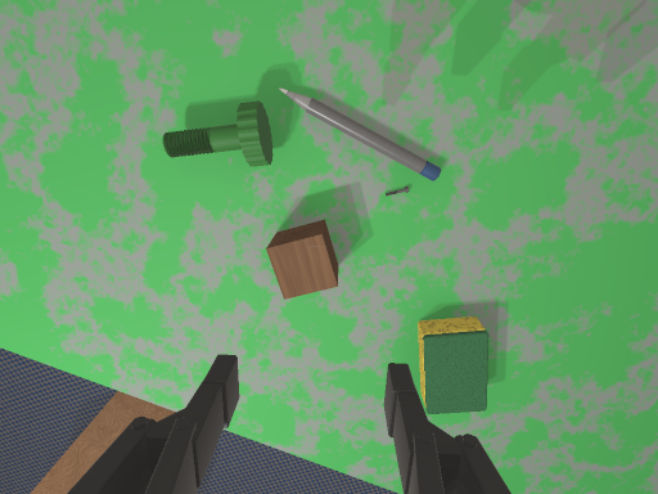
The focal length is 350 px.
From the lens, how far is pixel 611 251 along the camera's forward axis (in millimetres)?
321

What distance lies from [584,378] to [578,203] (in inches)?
7.42

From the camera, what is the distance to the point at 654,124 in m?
0.286

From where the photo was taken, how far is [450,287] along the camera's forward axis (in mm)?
339

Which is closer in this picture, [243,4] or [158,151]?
[243,4]

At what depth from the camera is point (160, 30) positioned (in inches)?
10.97

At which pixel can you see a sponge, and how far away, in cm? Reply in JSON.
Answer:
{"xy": [453, 364], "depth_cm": 32.9}

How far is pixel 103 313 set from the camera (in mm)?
364

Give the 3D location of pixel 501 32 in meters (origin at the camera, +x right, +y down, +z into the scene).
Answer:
(0.132, -0.163, 0.270)

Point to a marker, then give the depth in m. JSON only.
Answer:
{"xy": [365, 135], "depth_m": 0.286}

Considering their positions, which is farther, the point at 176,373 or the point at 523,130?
the point at 176,373

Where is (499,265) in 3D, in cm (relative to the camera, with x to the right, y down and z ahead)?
(15.9, 1.7, 33.0)

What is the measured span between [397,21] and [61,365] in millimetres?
474

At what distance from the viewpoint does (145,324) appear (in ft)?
1.202

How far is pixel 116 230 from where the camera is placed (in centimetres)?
33.4

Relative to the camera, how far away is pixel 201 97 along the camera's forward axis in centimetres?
29.3

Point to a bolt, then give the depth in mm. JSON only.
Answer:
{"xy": [228, 138], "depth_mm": 270}

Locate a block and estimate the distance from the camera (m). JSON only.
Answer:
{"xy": [303, 260], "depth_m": 0.286}

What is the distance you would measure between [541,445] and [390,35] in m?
0.448

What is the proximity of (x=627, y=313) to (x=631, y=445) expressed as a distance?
0.171 metres
